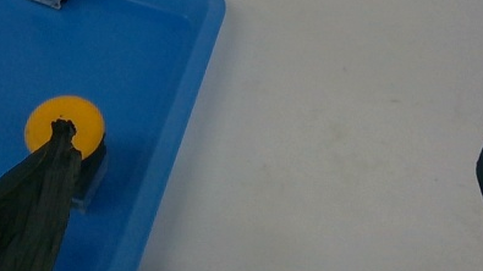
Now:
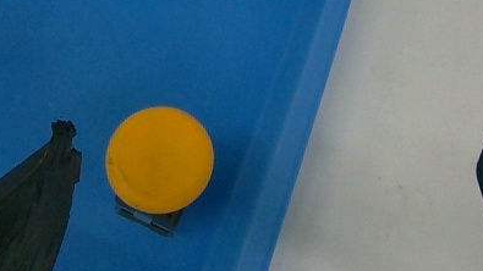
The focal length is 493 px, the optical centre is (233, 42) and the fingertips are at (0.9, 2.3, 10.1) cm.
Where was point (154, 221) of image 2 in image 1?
[73, 197]
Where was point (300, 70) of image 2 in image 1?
[179, 82]
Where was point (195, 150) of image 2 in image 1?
[90, 122]
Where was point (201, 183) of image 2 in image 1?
[94, 144]
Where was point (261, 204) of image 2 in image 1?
[148, 175]
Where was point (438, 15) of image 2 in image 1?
[293, 42]
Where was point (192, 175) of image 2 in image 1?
[87, 137]
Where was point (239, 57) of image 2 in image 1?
[136, 82]
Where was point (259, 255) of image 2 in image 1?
[147, 211]
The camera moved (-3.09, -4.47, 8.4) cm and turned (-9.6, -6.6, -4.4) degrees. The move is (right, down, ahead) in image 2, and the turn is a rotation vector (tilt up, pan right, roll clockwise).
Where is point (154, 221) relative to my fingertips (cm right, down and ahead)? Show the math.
In image 1: (73, 197)
Lens distortion: small
Without the rotation = (73, 197) rotated by (9.6, 6.6, 4.4) degrees = (131, 97)
Shift in y = 97 - 221 = -124 px
Pixels from centre = 97 - 42 = 55 px
Depth = (focal length × move down - pixels from centre × move ahead) / shift = (493 × (-4.47) - 55 × 8.4) / (-124) = (-2203.71 - 462) / (-124) = -2665.71 / (-124) = 21.5 cm
Right of the camera = (x - centre x) × depth / focal length = (154 - 233) × 21.5 / 493 = -3.4 cm
Down from the camera = (y - centre y) × depth / focal length = (221 - 42) × 21.5 / 493 = 7.8 cm
From the fingertips = (right, down, depth) - fingertips = (-3.4, 7.8, 21.5) - (0.9, 2.3, 10.1) = (-4.3, 5.5, 11.4) cm
Between the fingers? no
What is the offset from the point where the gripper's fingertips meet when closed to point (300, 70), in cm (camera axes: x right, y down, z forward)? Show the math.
In image 1: (179, 82)
Lens distortion: small
Without the rotation = (179, 82) rotated by (9.6, 6.6, 4.4) degrees = (236, -3)
Shift in y = -3 - 70 = -73 px
Pixels from centre = -3 - 42 = -45 px
Depth = (focal length × move down - pixels from centre × move ahead) / shift = (493 × (-4.47) - (-45) × 8.4) / (-73) = (-2203.71 - (-378)) / (-73) = -1825.71 / (-73) = 25.0 cm
Right of the camera = (x - centre x) × depth / focal length = (300 - 233) × 25.0 / 493 = 3.4 cm
Down from the camera = (y - centre y) × depth / focal length = (70 - 42) × 25.0 / 493 = 1.4 cm
From the fingertips = (right, down, depth) - fingertips = (3.4, 1.4, 25.0) - (0.9, 2.3, 10.1) = (2.5, -0.9, 14.9) cm
Between the fingers? no
